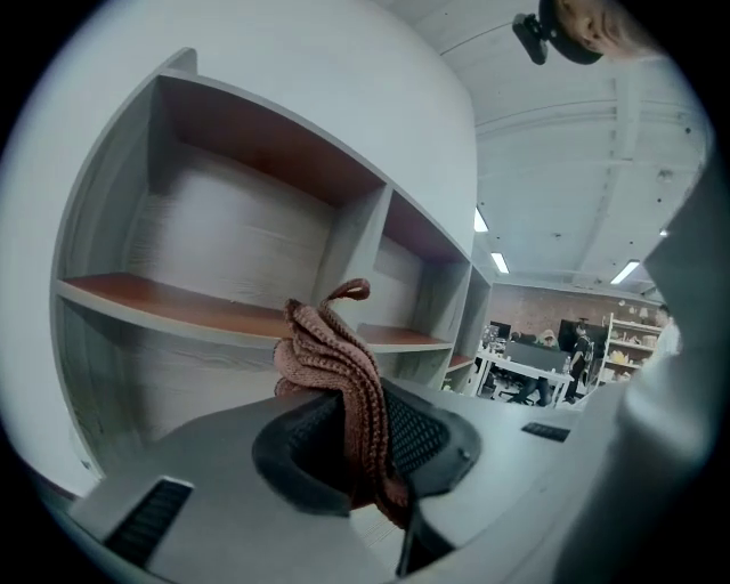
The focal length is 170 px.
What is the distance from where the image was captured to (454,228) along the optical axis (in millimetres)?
604

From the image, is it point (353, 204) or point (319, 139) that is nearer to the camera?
point (319, 139)

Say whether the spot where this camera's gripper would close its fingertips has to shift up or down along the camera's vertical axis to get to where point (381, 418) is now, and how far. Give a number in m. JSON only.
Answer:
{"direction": "down", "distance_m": 0.022}

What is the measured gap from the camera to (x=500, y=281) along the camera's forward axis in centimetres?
394.6

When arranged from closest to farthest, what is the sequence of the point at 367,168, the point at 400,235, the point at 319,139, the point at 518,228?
1. the point at 319,139
2. the point at 367,168
3. the point at 400,235
4. the point at 518,228

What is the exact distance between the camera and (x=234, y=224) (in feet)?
0.69

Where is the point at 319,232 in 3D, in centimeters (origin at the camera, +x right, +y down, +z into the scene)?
(-8.0, -10.8, 29.7)

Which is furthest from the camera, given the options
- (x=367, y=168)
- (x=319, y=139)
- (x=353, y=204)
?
(x=353, y=204)

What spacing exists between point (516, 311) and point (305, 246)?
526.6cm

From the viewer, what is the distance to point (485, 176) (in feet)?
5.29

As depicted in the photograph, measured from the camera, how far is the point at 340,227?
0.889ft

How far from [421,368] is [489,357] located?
2311 millimetres

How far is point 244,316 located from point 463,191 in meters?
0.88

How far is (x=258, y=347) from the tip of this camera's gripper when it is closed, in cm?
10.6

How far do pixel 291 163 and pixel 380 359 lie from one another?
1.473 ft

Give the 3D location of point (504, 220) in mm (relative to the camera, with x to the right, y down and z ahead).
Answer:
(2307, -1173, 2248)

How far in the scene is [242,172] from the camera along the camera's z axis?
0.663ft

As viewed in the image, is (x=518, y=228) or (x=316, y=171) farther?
(x=518, y=228)

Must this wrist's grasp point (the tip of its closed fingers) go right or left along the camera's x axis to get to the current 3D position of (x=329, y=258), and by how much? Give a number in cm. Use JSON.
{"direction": "left", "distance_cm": 6.6}

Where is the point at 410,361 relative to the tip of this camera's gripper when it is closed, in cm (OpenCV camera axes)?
(12.3, 14.3, 35.2)

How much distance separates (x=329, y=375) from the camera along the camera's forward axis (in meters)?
0.09

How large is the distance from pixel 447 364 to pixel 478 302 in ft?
1.07

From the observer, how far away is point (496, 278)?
158.03 inches

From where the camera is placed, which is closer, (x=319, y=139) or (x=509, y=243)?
(x=319, y=139)

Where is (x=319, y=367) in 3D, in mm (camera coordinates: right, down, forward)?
(-25, 44, 93)

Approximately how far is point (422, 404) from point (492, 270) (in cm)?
508.6

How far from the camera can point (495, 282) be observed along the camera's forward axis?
4.02m
